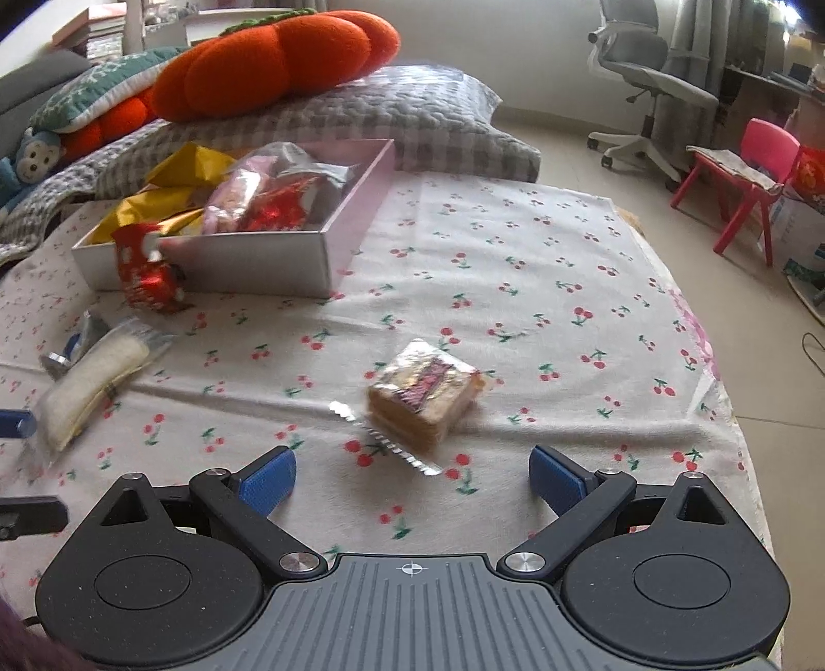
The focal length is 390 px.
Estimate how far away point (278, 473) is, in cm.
11.8
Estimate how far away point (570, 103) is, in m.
1.695
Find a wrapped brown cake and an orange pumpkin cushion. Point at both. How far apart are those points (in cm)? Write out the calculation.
Wrapped brown cake: pixel (426, 395), depth ≈ 15.4 cm
Orange pumpkin cushion: pixel (279, 62), depth ≈ 32.6 cm
Offset in the image plane ≈ 38.7 cm
Depth offset = 32.6 − 15.4 = 17.2 cm
Distance = √(offset in the image plane² + depth offset²) = √(38.7² + 17.2²) = 42.4 cm
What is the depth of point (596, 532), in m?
0.064
